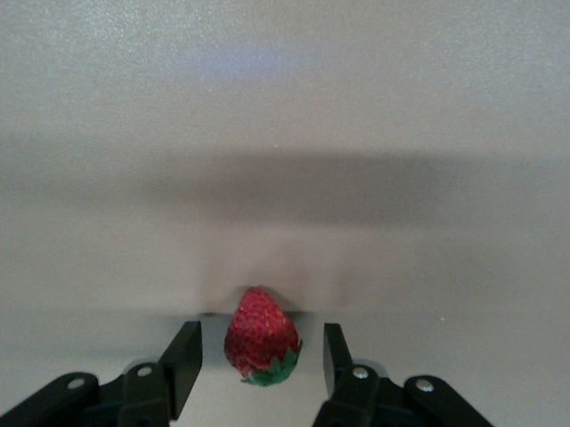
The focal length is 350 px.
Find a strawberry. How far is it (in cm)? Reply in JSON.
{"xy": [262, 344], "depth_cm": 13.8}
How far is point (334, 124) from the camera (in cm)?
13.7
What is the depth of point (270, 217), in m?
0.15
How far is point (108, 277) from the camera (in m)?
0.15
